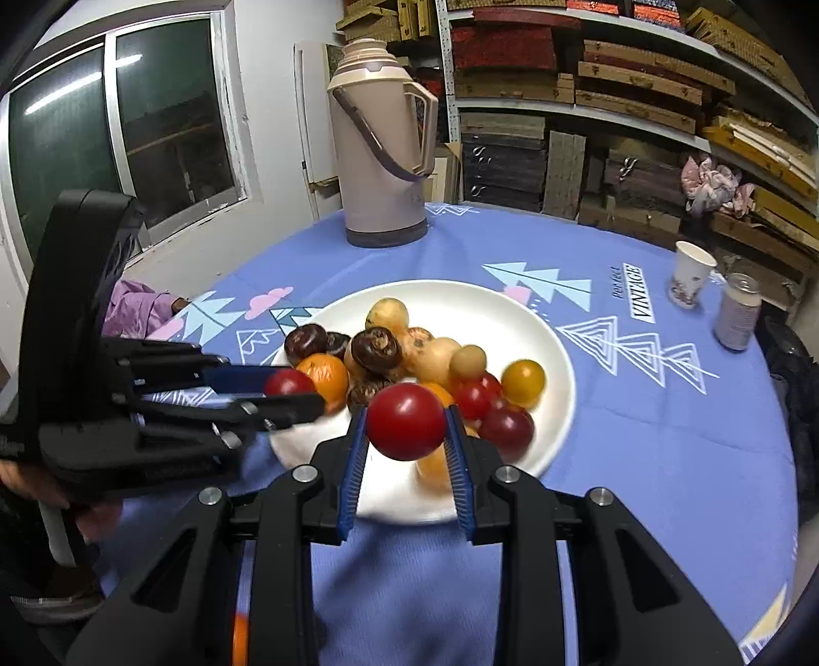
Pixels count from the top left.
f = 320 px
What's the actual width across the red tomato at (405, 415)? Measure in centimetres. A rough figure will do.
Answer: 3 cm
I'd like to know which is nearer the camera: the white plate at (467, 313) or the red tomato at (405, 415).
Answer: the red tomato
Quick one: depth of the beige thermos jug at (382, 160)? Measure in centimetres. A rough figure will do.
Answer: 43 cm
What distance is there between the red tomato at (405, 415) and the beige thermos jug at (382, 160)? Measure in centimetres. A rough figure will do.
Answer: 44 cm
